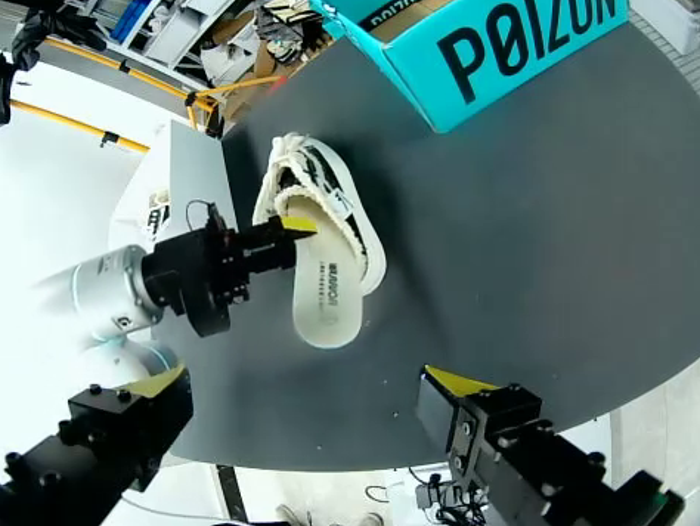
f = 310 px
Is it the spot at pixel (293, 48) or the spot at pixel (83, 299) that's closer to the camera? the spot at pixel (83, 299)
Identify whichever of the shoe seen at (331, 268) and the spot at pixel (356, 343) lies farther from the camera. the spot at pixel (356, 343)
At what distance from the camera does the spot at pixel (64, 170) appear in inches? 45.3 in
